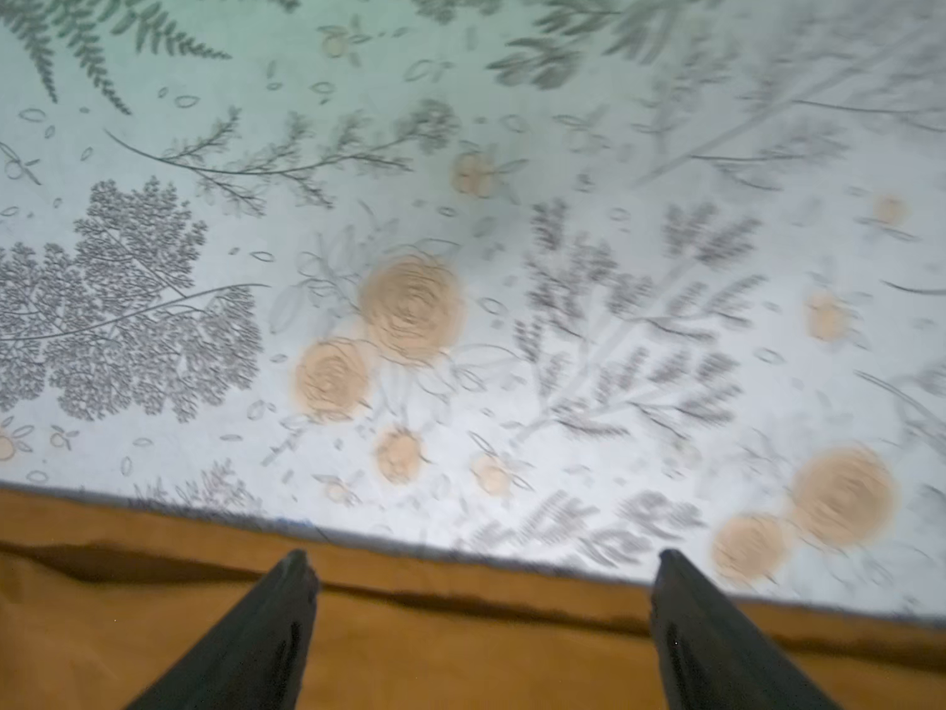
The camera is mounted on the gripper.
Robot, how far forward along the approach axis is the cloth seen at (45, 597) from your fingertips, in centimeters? 4.5 centimeters
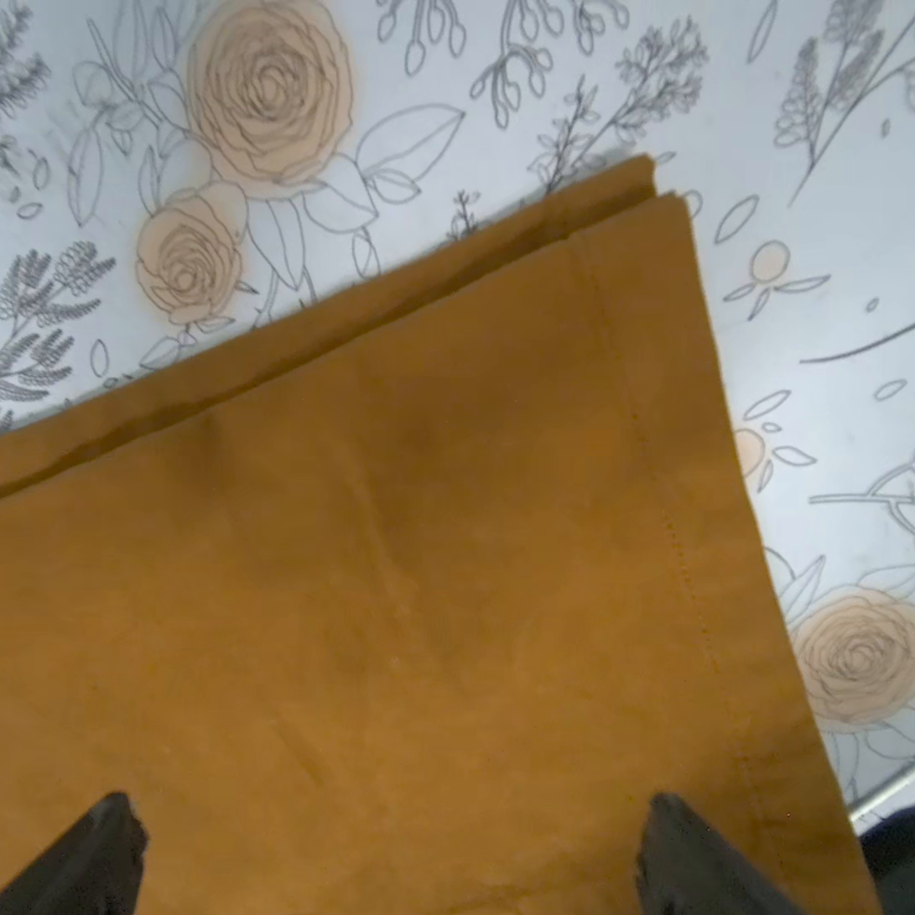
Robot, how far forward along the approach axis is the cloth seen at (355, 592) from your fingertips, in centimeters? 6.7 centimeters
